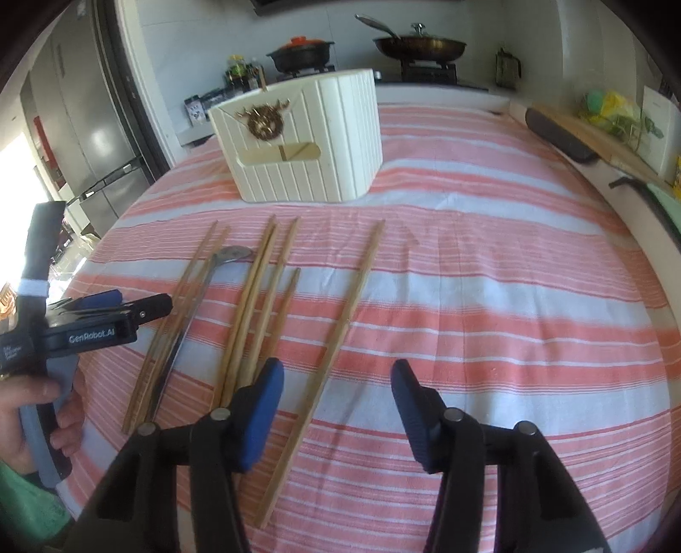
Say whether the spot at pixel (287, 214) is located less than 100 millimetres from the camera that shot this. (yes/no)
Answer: no
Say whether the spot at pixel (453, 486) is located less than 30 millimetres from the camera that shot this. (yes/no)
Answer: no
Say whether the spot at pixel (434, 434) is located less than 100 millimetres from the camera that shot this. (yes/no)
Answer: yes
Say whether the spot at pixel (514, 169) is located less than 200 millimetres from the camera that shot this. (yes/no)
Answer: no
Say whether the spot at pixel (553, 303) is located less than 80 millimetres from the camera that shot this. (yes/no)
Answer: no
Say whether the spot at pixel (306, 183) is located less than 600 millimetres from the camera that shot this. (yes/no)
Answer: yes
